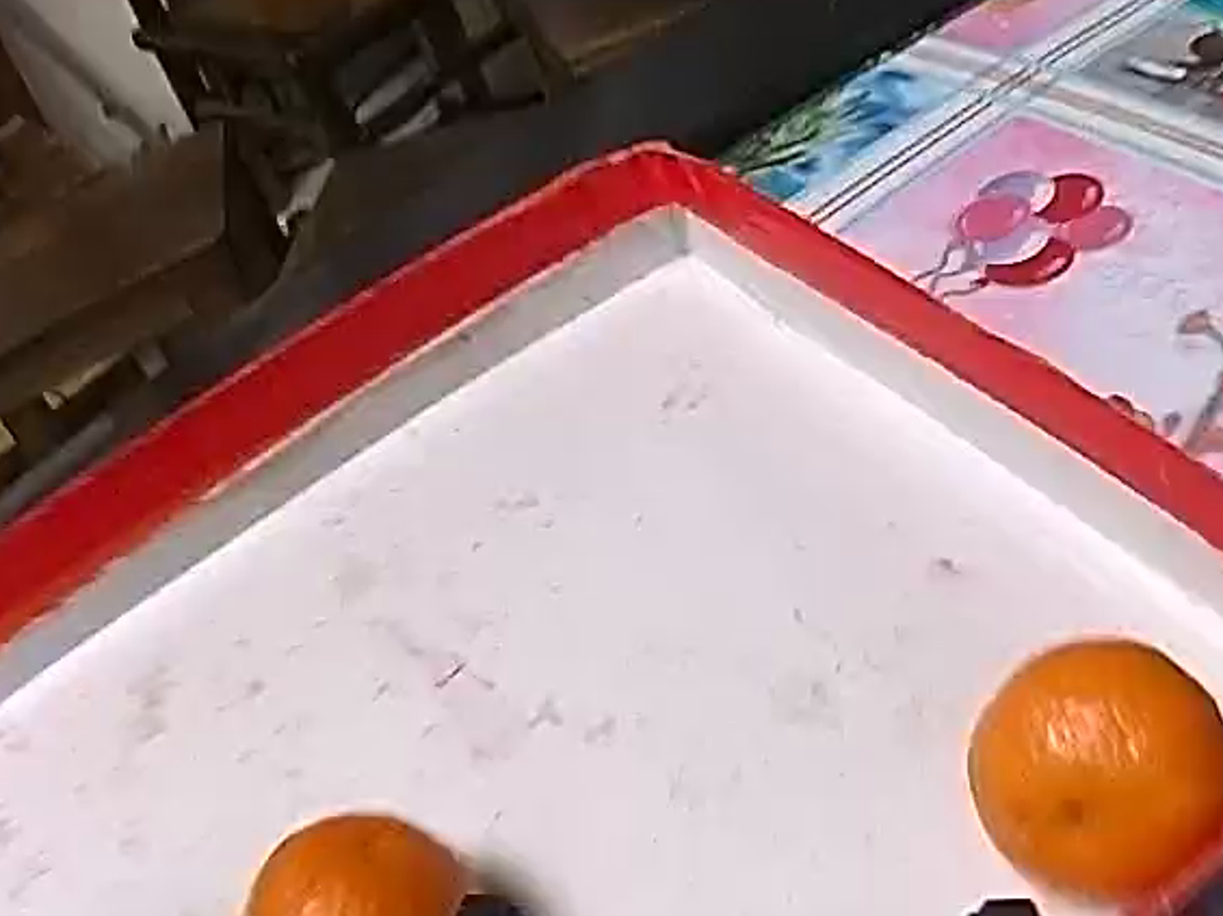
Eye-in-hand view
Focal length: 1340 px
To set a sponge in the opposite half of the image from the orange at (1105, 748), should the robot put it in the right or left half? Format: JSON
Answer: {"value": "left"}
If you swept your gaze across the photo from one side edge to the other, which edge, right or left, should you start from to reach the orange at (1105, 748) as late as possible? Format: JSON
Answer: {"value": "left"}
